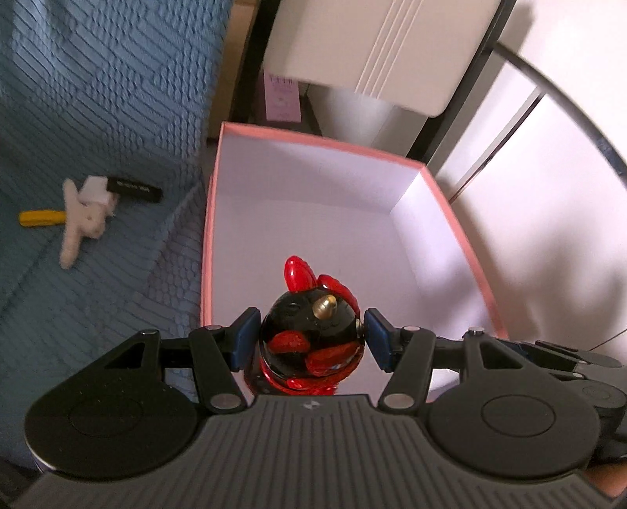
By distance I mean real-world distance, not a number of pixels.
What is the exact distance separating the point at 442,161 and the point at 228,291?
46.0 cm

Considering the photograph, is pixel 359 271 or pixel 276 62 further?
pixel 359 271

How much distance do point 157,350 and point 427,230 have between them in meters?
0.42

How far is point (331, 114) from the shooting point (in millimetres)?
1082

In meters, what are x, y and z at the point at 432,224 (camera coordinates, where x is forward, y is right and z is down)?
(0.417, 0.177, -0.034)

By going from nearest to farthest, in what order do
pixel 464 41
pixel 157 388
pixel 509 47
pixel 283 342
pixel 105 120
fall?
pixel 157 388
pixel 283 342
pixel 105 120
pixel 464 41
pixel 509 47

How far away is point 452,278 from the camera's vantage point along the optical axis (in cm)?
37.6

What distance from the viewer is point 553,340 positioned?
337 mm

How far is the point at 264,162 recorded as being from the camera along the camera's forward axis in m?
0.38

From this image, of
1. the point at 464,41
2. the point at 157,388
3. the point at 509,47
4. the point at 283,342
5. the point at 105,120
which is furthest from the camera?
the point at 509,47

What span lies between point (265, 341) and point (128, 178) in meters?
0.36

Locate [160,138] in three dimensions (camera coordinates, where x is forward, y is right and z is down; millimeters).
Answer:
(326, -198, -142)

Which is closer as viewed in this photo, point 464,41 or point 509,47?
point 464,41

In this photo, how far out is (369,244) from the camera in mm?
460

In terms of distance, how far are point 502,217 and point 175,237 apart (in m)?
0.51

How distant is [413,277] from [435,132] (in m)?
0.25

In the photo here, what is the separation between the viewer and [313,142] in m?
0.38

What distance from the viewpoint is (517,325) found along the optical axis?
403 millimetres

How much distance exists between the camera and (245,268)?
35.9 centimetres

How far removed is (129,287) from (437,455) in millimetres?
348

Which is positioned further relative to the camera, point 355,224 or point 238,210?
point 355,224

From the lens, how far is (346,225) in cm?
46.4

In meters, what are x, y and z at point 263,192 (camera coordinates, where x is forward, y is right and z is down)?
(0.412, -0.072, -0.079)
